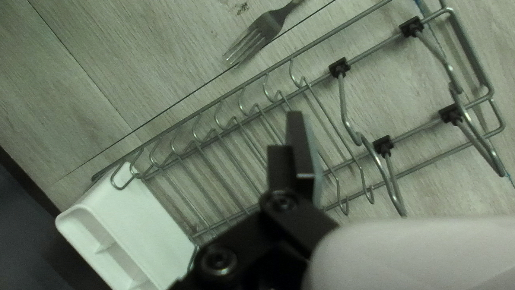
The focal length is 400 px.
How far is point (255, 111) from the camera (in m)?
0.41
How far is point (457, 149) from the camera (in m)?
0.39
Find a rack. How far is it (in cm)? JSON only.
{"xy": [210, 169], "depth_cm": 44.4}
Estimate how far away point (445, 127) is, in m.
0.39
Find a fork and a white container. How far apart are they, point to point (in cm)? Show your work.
Fork: pixel (263, 30), depth ≈ 37.5 cm
White container: pixel (118, 227), depth ≈ 37.7 cm
Difference in the image plane ≈ 22.9 cm
Depth difference = 37.7 - 37.5 = 0.2 cm
Total distance = sqrt(difference in the image plane^2 + depth difference^2) = sqrt(22.9^2 + 0.2^2) = 22.9 cm
